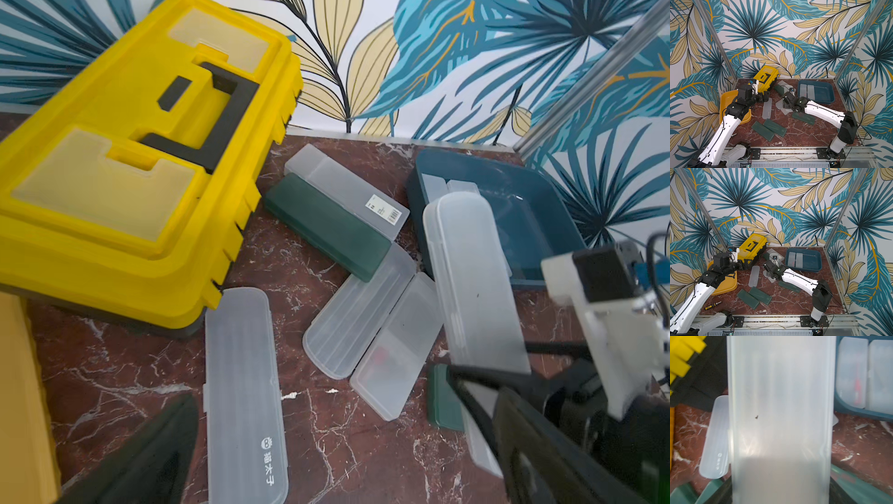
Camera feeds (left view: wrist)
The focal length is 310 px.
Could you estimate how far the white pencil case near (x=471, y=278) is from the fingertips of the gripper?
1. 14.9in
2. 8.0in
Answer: 2.
